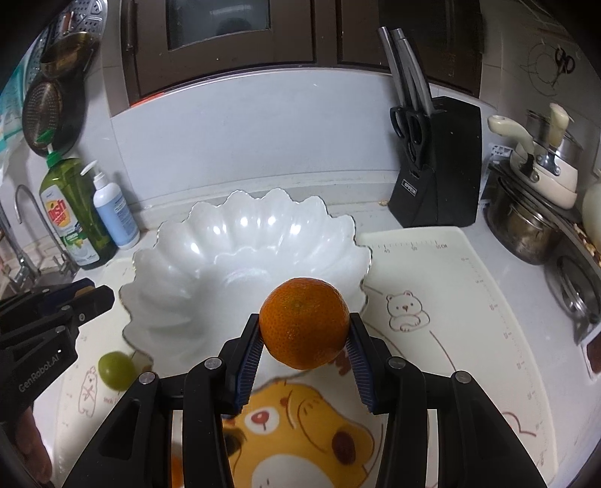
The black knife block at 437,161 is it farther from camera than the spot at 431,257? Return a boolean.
False

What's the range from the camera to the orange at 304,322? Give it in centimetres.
Roughly 9.4 cm

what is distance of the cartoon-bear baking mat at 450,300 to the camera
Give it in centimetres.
Roughly 26.2 cm

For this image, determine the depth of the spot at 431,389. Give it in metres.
Roughly 0.060 m

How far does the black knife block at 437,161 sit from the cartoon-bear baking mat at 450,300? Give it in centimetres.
Roughly 19.5 cm

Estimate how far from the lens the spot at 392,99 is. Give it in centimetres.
Roughly 30.4 cm

